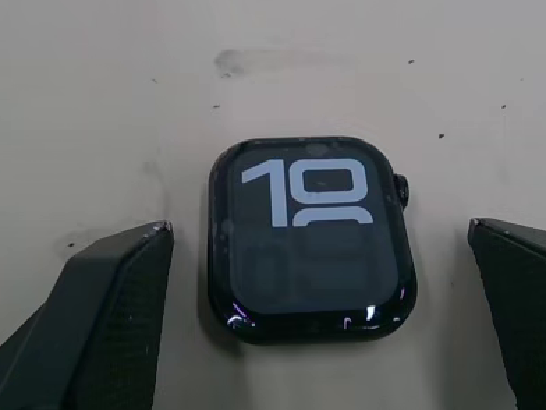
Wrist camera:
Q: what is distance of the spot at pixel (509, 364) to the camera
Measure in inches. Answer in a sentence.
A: The spot at pixel (509, 364) lies at roughly 3.4 in from the camera.
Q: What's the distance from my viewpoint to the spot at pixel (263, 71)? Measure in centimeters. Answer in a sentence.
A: From the viewpoint of this photo, the spot at pixel (263, 71) is 12.4 cm away.
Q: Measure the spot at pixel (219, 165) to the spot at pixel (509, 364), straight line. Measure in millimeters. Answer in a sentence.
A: A string stretched from the spot at pixel (219, 165) to the spot at pixel (509, 364) would measure 59 mm.
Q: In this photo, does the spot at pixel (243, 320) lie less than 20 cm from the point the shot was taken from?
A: yes
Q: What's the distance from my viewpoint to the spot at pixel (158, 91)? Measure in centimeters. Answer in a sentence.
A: The camera sees the spot at pixel (158, 91) at a depth of 12.0 cm.
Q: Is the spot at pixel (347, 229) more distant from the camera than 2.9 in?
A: yes
